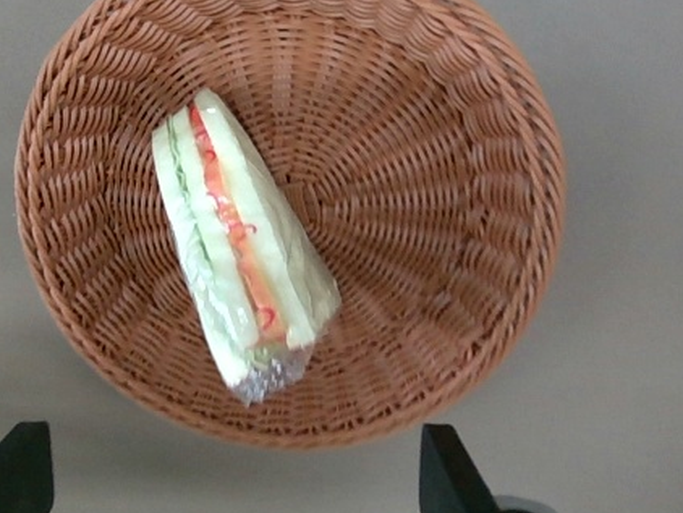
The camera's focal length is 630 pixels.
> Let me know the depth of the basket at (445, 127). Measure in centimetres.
35.8cm
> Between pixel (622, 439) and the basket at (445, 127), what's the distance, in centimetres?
26.4cm
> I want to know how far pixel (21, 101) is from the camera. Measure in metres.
0.355m
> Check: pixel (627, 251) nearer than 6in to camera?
no
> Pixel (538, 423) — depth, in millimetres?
454mm
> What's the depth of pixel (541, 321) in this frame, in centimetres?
42.1cm
